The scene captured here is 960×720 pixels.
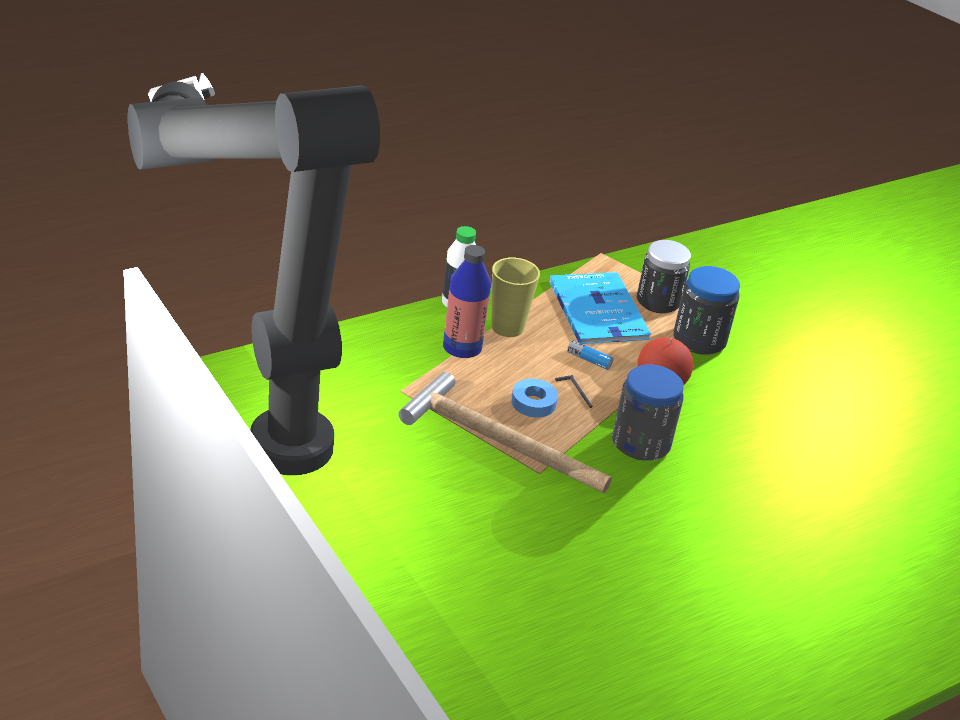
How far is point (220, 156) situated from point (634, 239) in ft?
6.884

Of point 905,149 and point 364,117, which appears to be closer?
point 364,117

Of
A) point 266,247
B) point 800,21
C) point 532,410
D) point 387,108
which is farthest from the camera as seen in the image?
point 800,21

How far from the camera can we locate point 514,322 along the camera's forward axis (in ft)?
7.391

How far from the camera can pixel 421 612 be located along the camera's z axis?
5.916 ft

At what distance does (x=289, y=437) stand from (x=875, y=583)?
0.801 metres

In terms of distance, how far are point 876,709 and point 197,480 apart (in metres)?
0.910

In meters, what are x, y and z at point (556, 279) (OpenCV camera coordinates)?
(0.125, -0.132, 2.396)

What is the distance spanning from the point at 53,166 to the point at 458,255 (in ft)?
6.127

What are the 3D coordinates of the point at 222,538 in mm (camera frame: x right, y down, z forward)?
(-336, 233, 1910)

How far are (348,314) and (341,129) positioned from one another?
1806mm

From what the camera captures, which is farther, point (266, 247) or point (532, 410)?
point (266, 247)

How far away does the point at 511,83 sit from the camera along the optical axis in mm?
4416

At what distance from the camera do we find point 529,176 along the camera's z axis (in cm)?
398.8

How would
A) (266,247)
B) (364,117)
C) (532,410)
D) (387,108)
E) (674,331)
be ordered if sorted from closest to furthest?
(364,117), (532,410), (674,331), (266,247), (387,108)

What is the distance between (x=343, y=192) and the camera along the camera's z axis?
1.688 m

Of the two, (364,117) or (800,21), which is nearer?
(364,117)

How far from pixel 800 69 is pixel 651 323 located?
2646 mm

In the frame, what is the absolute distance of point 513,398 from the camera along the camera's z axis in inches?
83.97

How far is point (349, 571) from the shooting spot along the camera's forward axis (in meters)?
1.844

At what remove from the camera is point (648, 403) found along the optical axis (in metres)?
2.014

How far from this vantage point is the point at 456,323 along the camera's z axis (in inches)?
85.93

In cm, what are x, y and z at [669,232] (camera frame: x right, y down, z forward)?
(49.7, -33.5, 383.9)
